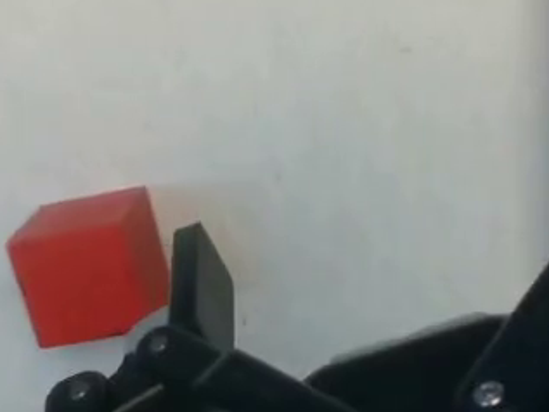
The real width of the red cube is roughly 63 mm.
